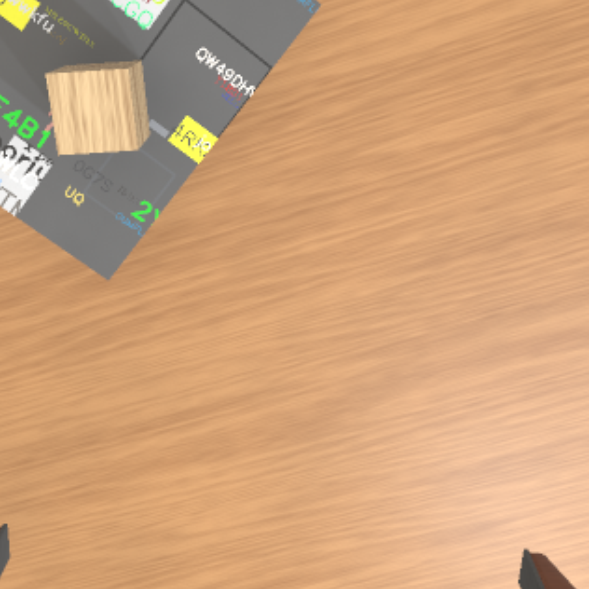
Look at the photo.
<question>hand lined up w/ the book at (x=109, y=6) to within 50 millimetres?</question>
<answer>no</answer>
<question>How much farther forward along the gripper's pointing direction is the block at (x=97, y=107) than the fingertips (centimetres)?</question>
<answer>20.3 centimetres</answer>
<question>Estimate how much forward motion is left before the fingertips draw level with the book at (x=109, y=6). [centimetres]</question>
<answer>23.7 centimetres</answer>
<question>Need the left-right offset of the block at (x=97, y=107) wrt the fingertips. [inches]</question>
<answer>3.0 inches to the left</answer>
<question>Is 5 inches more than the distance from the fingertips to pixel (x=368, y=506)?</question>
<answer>no</answer>
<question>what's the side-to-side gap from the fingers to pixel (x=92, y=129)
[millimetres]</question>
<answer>80 millimetres to the left</answer>
